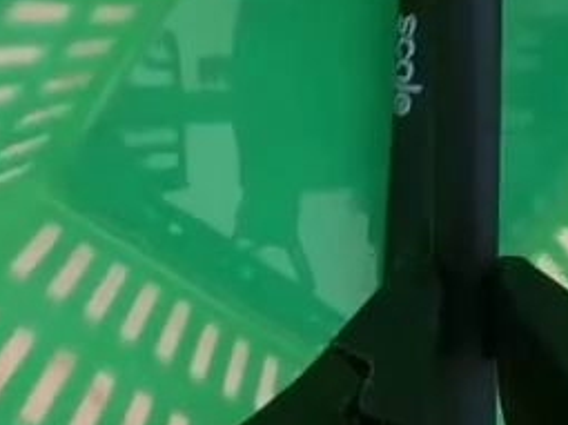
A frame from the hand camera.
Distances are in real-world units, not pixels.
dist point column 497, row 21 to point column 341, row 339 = 5 cm
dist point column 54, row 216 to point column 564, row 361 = 10 cm
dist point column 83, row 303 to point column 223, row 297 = 3 cm
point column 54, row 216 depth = 14 cm
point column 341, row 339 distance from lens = 8 cm
